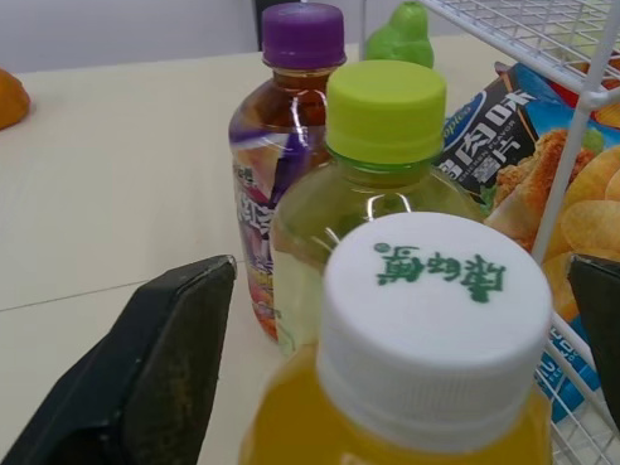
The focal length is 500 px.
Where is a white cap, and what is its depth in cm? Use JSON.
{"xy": [432, 339], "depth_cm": 6.1}
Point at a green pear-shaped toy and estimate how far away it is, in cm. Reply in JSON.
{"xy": [402, 39], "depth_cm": 48.6}
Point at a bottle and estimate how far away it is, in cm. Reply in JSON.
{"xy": [279, 122], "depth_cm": 18.3}
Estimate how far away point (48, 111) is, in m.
0.464
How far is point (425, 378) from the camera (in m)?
0.060
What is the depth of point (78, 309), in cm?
26.6
